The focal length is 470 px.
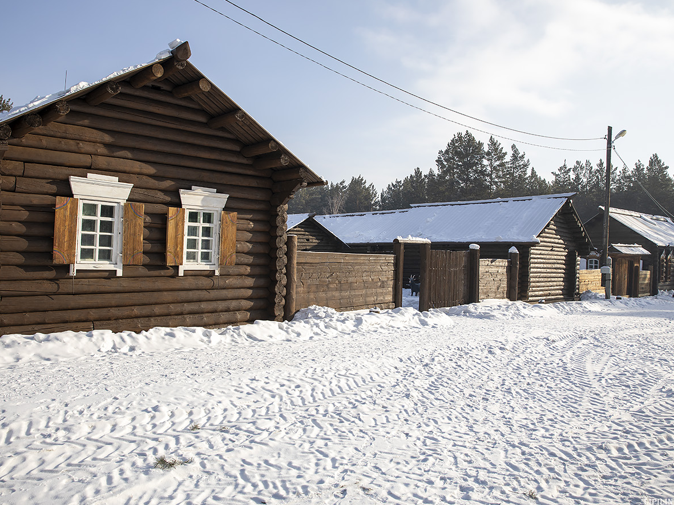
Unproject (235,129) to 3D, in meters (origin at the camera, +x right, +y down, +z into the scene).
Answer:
(-2.04, -2.49, 9.55)

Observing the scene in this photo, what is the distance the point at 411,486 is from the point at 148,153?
740cm

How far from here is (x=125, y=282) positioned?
8.37 meters

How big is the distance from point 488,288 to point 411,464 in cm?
1410

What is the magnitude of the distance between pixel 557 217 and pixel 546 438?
20413 mm

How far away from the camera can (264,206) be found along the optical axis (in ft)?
34.2

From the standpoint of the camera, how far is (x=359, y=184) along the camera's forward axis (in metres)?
69.7

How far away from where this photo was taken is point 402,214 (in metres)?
29.5

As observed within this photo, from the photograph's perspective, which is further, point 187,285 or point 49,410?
point 187,285

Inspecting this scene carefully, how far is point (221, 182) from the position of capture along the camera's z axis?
9.68 m

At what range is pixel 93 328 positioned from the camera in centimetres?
802

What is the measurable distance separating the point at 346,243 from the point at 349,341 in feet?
54.9

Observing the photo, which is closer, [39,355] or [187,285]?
[39,355]

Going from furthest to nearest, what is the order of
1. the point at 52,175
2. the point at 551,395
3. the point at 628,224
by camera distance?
the point at 628,224 → the point at 52,175 → the point at 551,395

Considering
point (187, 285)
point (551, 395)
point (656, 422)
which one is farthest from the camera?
point (187, 285)

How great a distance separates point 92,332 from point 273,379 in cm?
339

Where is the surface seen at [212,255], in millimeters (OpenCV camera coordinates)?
(-2535, 52, 9606)

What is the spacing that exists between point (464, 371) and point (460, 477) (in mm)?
3602

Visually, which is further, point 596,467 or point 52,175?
point 52,175

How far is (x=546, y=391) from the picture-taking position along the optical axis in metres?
6.30

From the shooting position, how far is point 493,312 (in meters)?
14.5

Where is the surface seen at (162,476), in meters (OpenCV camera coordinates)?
(-1.34, 1.71, 3.63)

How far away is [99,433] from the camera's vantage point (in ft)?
14.3
